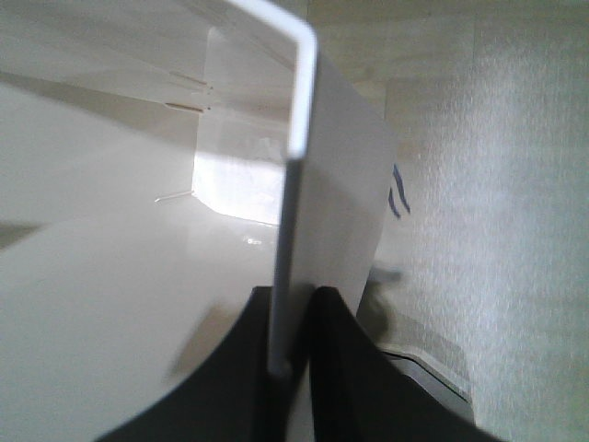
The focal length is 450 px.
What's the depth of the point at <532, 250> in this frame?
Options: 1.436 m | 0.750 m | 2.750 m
0.750 m
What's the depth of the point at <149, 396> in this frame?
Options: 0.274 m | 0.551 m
0.274 m
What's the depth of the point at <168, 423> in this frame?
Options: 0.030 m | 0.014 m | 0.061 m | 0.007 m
0.061 m
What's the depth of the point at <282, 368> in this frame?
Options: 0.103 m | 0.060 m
0.103 m
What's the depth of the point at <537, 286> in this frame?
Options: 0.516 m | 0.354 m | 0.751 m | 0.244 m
0.751 m
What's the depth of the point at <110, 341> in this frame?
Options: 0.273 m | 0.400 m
0.273 m
